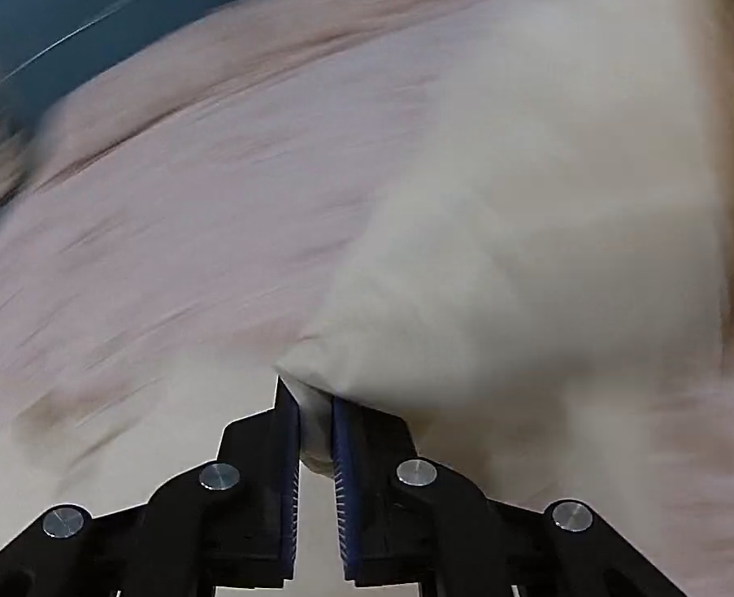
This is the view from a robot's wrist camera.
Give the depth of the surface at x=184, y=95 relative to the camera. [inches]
about 44.1 inches
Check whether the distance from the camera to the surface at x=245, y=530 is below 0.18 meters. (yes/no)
yes
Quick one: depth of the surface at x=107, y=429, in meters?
about 0.423 meters
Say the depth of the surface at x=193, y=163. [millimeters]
about 802 millimeters
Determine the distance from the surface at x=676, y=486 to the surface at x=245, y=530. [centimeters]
about 23.2 centimeters
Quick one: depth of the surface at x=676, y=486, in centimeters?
about 20.9 centimeters
